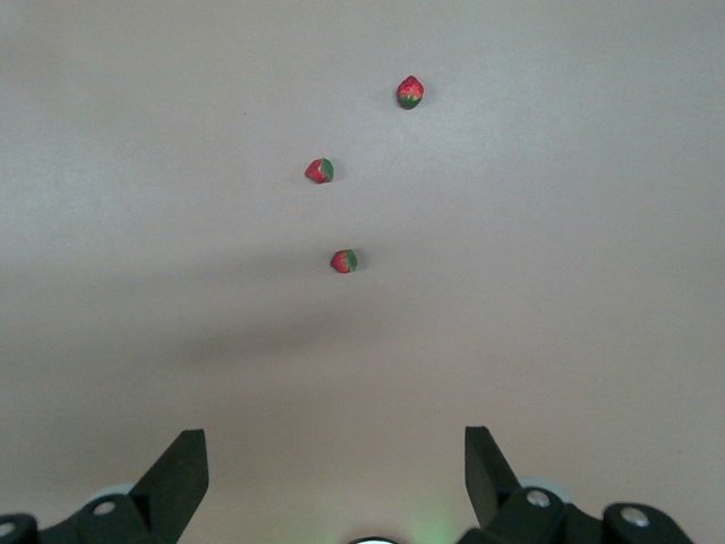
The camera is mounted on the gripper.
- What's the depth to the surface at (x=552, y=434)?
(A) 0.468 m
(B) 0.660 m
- B
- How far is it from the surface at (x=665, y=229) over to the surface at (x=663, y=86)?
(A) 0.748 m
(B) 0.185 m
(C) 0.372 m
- B
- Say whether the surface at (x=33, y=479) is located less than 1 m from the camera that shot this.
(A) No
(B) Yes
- B
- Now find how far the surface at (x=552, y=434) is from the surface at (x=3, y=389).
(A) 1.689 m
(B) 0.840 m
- B
